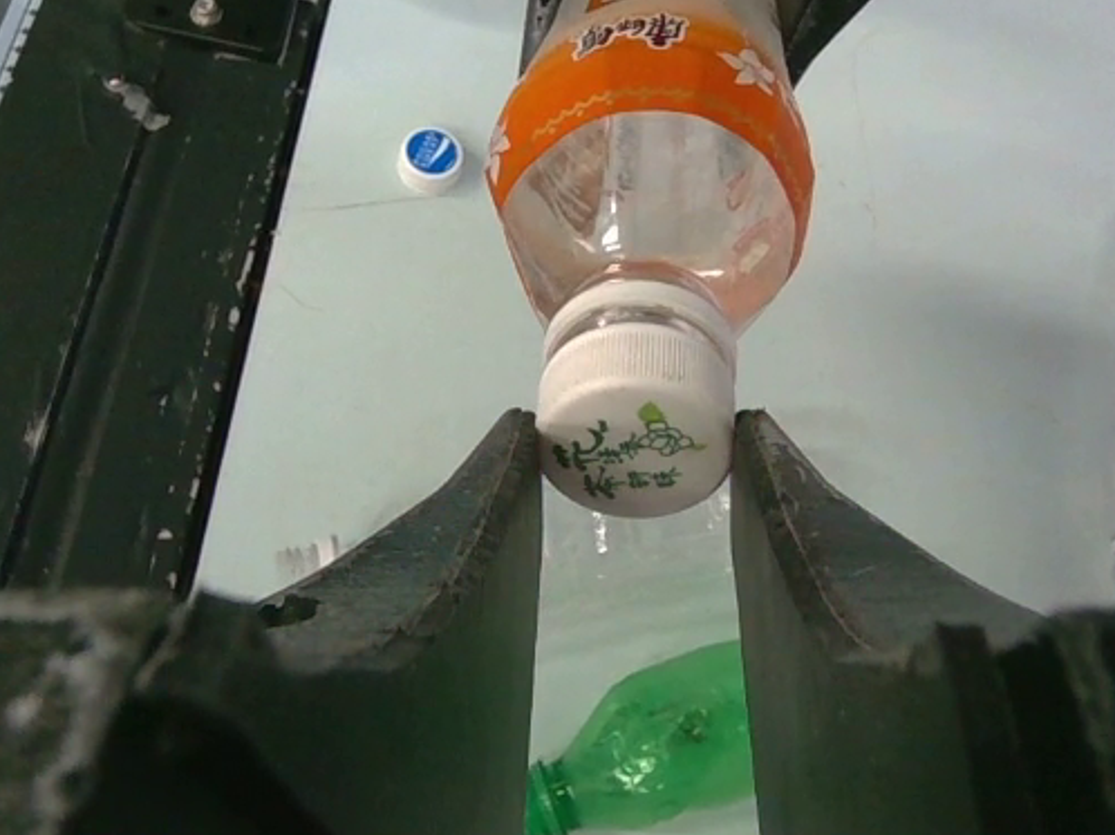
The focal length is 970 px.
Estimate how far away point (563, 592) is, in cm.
41.6
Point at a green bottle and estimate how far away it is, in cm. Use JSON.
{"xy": [657, 760], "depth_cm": 36.7}
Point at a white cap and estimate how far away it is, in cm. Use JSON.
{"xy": [636, 379], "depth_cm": 13.1}
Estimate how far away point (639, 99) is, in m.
0.16
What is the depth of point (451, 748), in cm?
8.3
